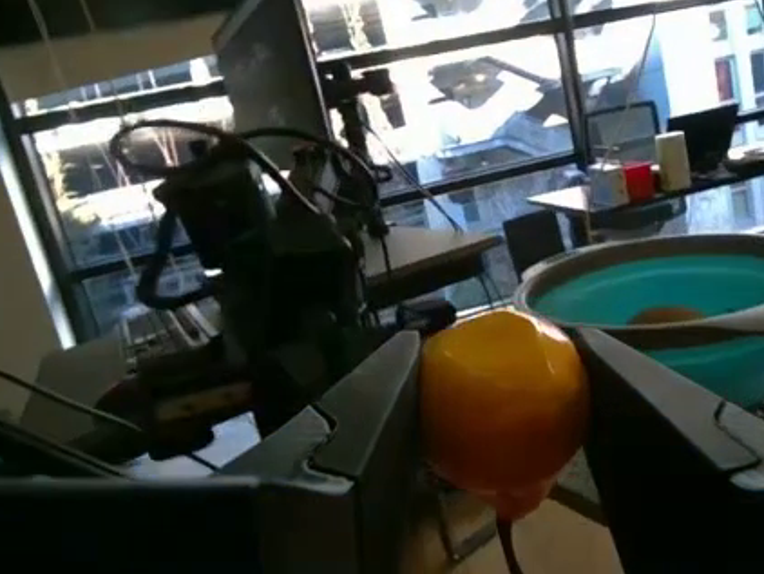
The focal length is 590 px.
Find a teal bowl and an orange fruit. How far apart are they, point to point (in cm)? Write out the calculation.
Teal bowl: at (746, 277), depth ≈ 43.3 cm
Orange fruit: at (504, 375), depth ≈ 8.5 cm
Offset across the image ≈ 21.3 cm
Depth offset = 43.3 − 8.5 = 34.8 cm
Distance = √(offset across the image² + depth offset²) = √(21.3² + 34.8²) = 40.8 cm
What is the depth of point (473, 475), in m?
0.087
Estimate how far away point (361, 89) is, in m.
1.246
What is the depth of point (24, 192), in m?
2.994
